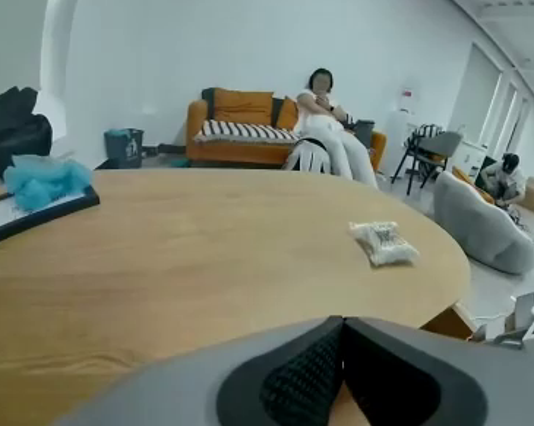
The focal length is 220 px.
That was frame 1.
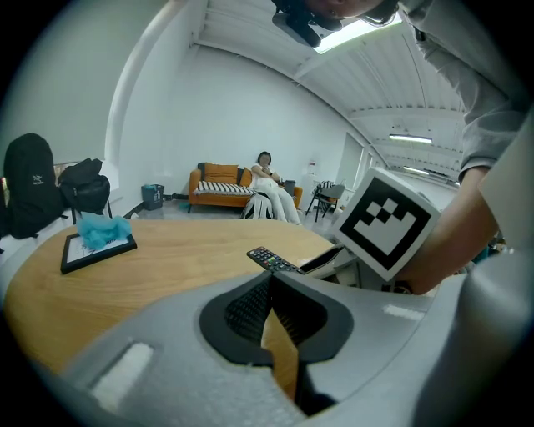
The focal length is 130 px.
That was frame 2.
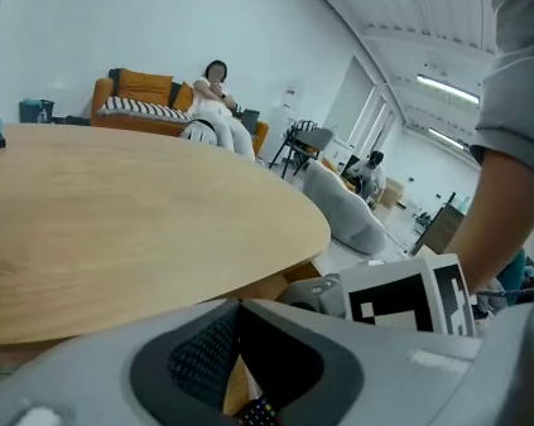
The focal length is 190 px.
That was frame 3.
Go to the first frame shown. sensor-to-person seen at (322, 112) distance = 190 centimetres
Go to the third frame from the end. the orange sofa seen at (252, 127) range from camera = 181 centimetres
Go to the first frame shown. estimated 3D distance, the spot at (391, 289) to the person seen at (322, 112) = 198 centimetres
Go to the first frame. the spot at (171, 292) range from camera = 22 centimetres
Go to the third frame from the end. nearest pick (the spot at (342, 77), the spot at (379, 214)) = The spot at (379, 214)
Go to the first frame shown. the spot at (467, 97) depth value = 246 centimetres
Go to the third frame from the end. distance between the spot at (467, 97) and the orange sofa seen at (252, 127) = 368 centimetres
